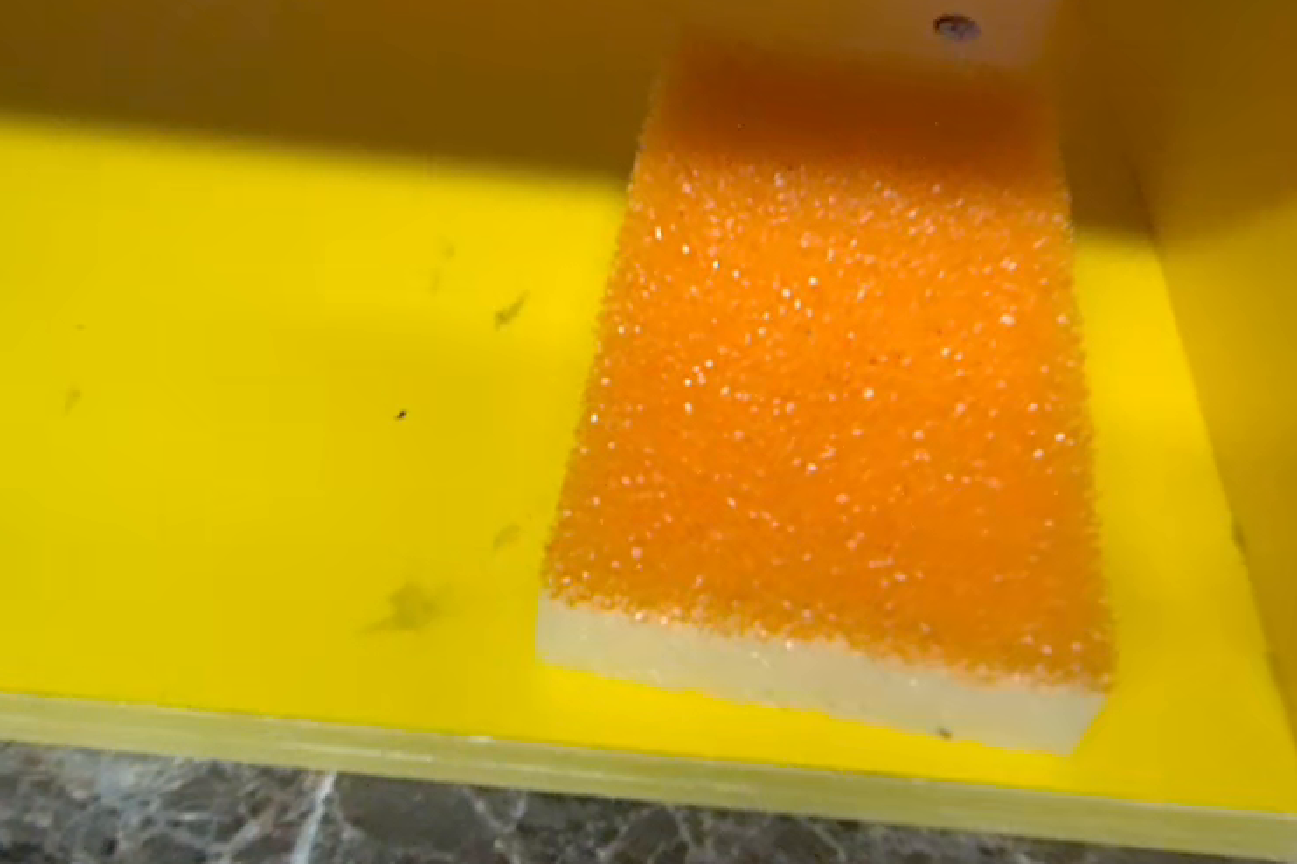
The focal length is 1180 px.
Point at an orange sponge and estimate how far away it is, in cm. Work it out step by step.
Pixel: (827, 532)
Endpoints: (598, 340), (1086, 425)
Apparent span = √((1086 − 598)² + (425 − 340)²) = 495 px
Actual span ≈ 6.7 cm
Distance from the camera = focal length × actual span / apparent span = 1180 × 6.7 / 495 = 16.0 cm
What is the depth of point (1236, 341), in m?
0.181
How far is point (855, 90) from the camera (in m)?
0.202
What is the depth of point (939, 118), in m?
0.199
